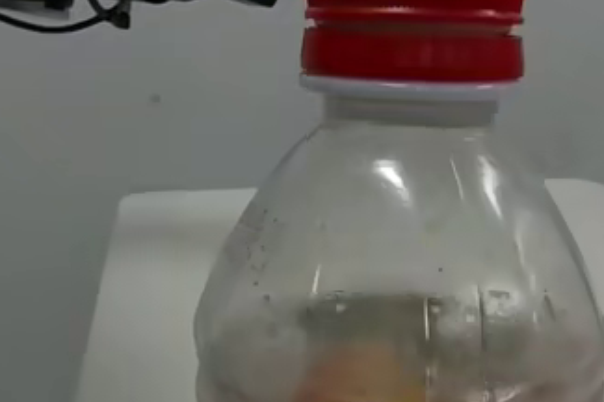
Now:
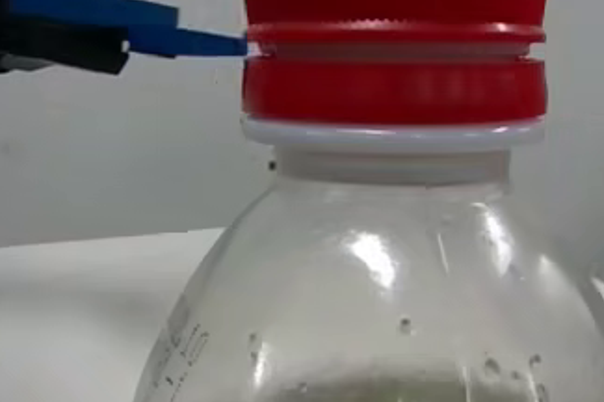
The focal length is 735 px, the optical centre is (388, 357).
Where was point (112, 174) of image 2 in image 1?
[250, 129]
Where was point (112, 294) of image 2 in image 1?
hidden
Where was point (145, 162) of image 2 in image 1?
[283, 119]
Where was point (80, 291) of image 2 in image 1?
[219, 235]
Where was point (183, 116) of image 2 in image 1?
hidden
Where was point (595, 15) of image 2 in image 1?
out of view
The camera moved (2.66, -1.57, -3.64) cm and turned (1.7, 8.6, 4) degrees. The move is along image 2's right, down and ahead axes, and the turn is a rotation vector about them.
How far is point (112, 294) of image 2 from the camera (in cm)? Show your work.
Match in image 1: hidden, so can't triangulate
Depth by eye ~ 68.4 cm
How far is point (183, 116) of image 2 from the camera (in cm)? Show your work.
Match in image 1: hidden, so can't triangulate
Depth by eye ~ 131.4 cm
